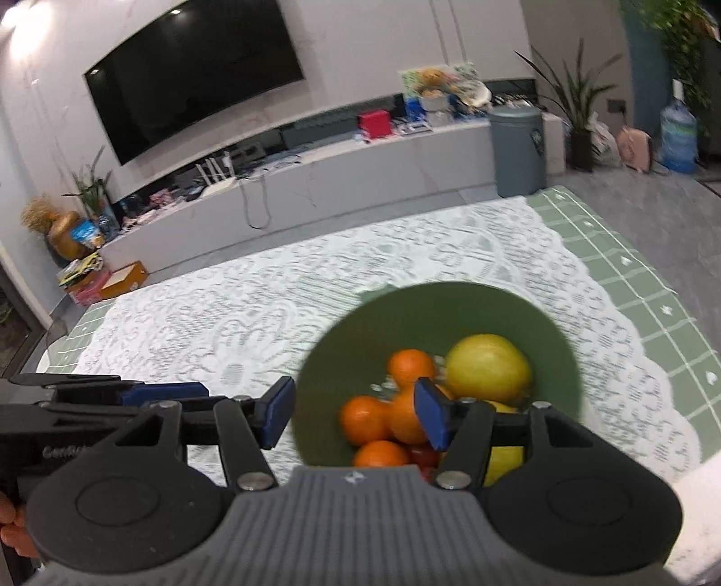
[request] How far does the bowl at (451,311) lie from the point of view of this shot in cm?
[reply] 27.8 centimetres
[request] Depth of pixel (336,124) from the viewer in cm?
[reply] 163.0 centimetres
[request] Is pixel (164,331) in front of pixel (294,51), as seen from the camera? Return a boolean.
[reply] true
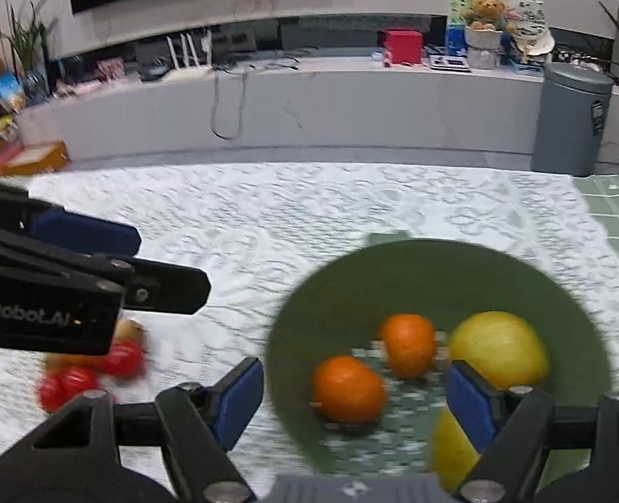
[request] How far does the green bowl at (438,257) lie from the point of view of this shot in cm?
[reply] 29.6 centimetres
[request] Depth of the low white cabinet at (305,106) from the viewer in cm?
[reply] 158.9 centimetres
[request] Is pixel (121,174) in front of the grey bin at (572,117), as seen from the camera? Return a boolean.
[reply] true
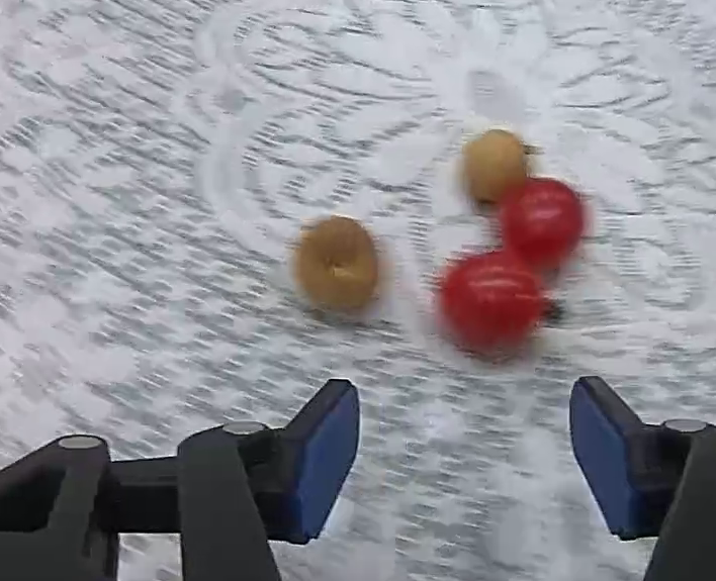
[request] How far does pixel (25,9) lie from the point of view of this shot in cm?
[reply] 29.6 centimetres
[request] Depth of pixel (77,381) from the viewer in cm?
[reply] 19.9 centimetres
[request] Is pixel (13,28) in front of pixel (714,118), as seen from the camera? Return a boolean.
[reply] true
